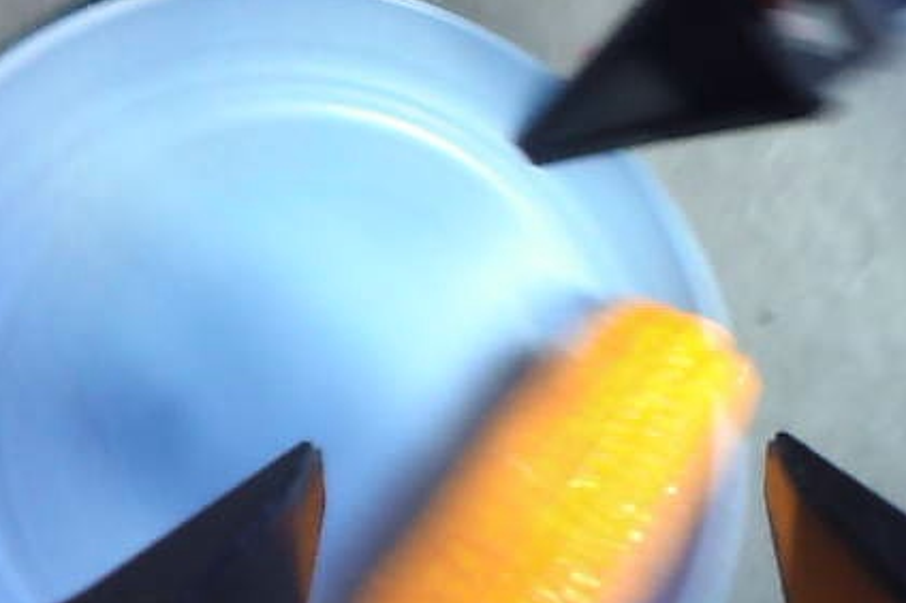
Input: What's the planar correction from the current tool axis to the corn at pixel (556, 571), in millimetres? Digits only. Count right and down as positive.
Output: (+1, +81)
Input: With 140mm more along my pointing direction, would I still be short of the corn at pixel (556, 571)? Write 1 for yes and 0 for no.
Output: 0
